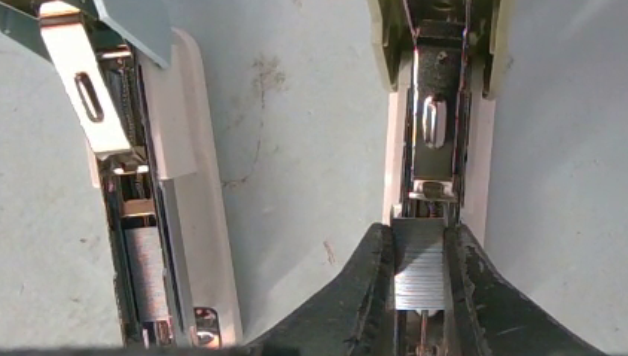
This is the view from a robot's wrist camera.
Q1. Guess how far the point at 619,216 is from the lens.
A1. The distance from the camera to the point at 619,216 is 17.6cm.

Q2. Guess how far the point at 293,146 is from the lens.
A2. The distance from the camera to the point at 293,146 is 19.7cm.

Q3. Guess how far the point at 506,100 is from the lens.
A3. The distance from the camera to the point at 506,100 is 17.9cm.

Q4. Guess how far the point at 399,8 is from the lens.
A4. The distance from the camera to the point at 399,8 is 12.7cm.

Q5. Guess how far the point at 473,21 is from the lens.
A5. The distance from the camera to the point at 473,21 is 12.8cm.

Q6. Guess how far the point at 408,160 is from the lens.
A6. The distance from the camera to the point at 408,160 is 15.1cm.

